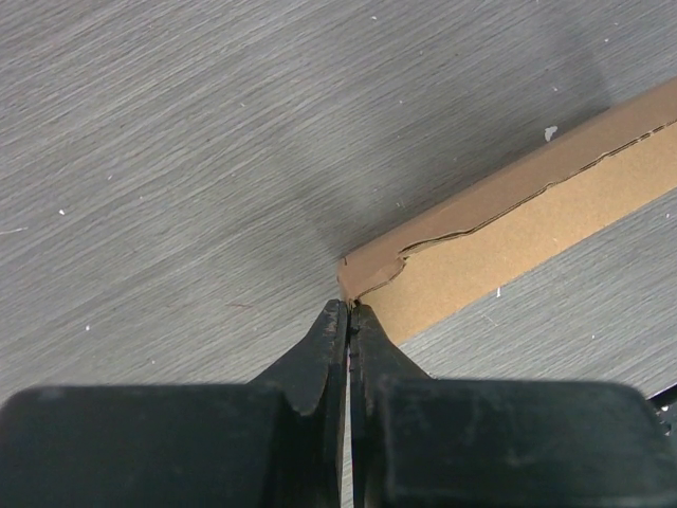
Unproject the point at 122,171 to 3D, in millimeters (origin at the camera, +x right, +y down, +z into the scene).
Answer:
(-132, -50, 283)

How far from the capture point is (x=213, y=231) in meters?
0.286

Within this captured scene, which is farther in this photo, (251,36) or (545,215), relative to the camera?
(251,36)

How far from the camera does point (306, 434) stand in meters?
0.048

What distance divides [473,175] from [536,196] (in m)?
0.142

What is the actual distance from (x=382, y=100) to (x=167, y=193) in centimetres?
14.4

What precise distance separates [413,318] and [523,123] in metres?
0.189

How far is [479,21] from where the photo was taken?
28.0 cm

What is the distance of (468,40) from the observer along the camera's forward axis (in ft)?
0.919

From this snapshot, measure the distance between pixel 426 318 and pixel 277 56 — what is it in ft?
0.654

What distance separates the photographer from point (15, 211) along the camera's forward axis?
0.930 ft

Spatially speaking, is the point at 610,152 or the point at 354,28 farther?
the point at 354,28

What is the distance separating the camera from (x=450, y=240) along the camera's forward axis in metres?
0.150

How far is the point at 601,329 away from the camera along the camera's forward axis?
0.969 feet

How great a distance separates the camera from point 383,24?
10.98 inches

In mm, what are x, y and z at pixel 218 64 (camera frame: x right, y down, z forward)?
(-72, -115, 279)

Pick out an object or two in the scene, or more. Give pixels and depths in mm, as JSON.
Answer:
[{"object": "box", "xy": [563, 201], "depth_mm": 150}]

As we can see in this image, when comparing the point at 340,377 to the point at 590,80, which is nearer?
the point at 340,377
